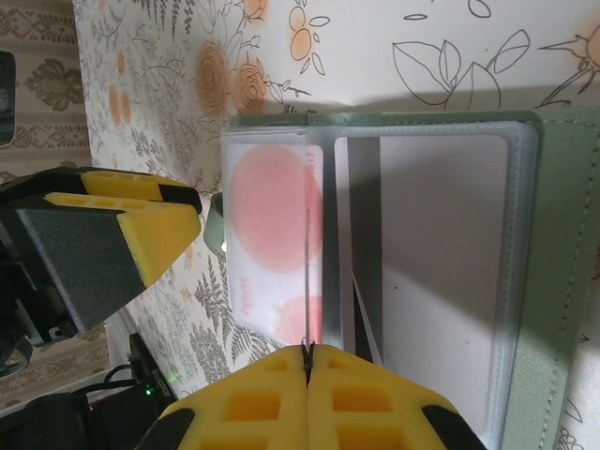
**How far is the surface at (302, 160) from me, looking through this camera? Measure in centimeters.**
around 13 centimeters

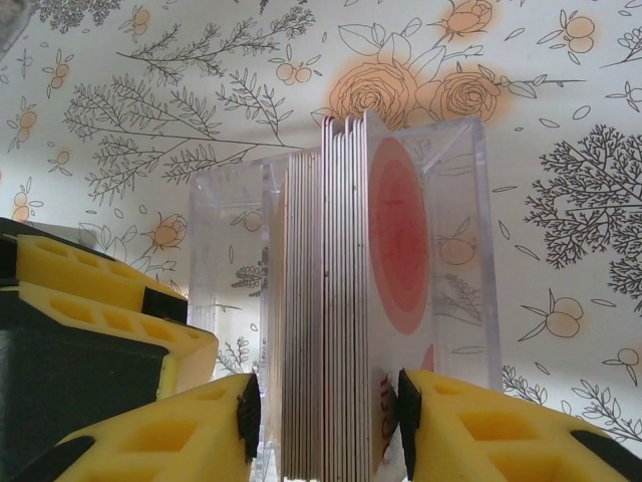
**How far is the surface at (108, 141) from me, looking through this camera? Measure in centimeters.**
around 22 centimeters

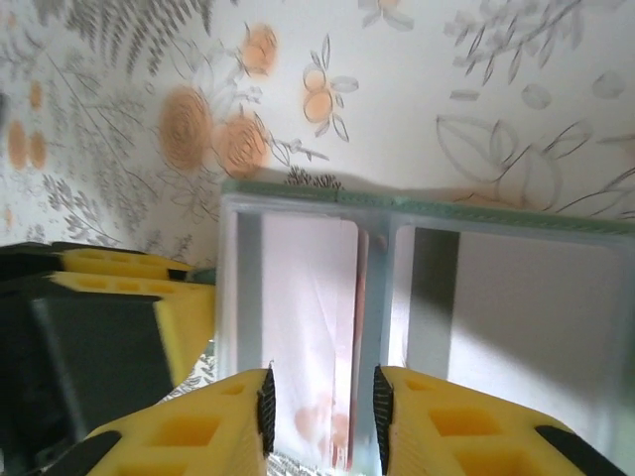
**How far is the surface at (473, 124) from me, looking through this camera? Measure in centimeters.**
around 11 centimeters

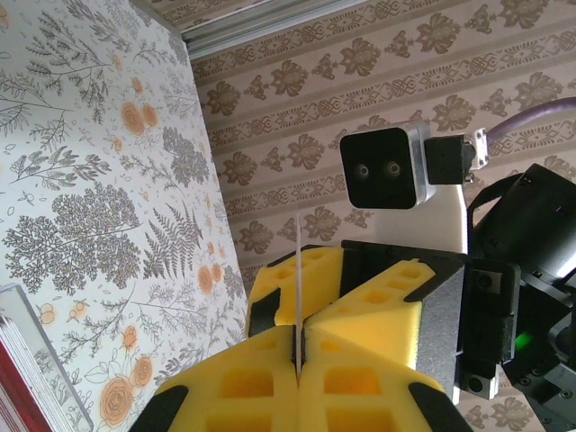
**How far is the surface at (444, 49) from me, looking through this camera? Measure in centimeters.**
around 60 centimeters

